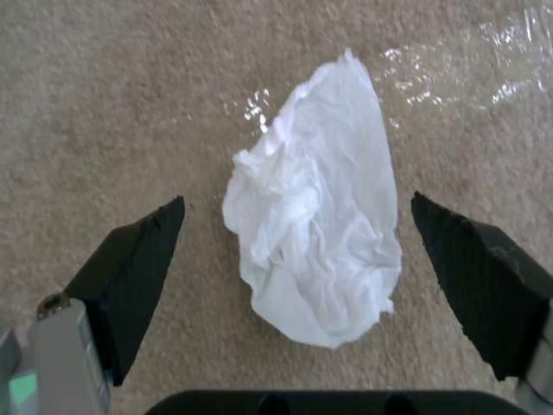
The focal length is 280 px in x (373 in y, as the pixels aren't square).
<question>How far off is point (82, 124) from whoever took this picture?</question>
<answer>~151 mm.</answer>
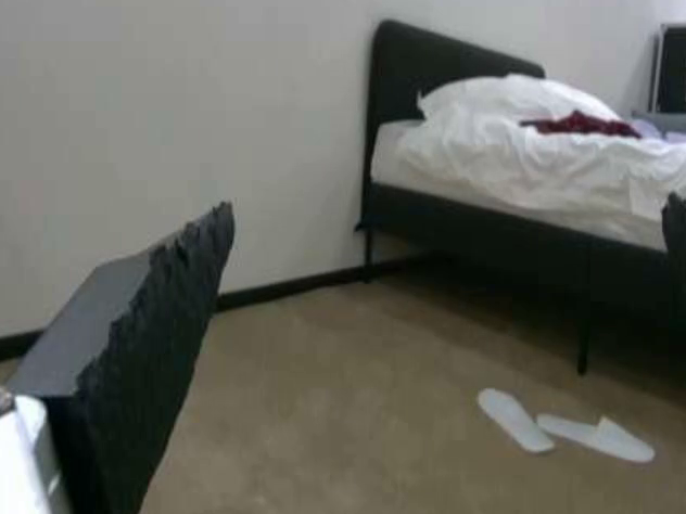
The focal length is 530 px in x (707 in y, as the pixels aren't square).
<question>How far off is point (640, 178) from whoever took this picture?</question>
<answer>~1326 mm.</answer>
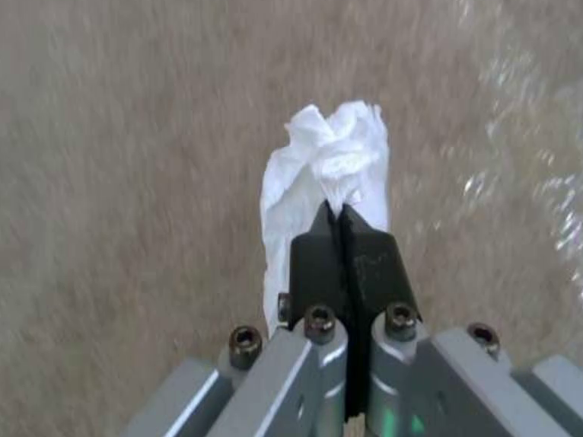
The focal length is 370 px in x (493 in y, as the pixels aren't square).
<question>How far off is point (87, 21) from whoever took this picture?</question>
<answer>~274 mm.</answer>
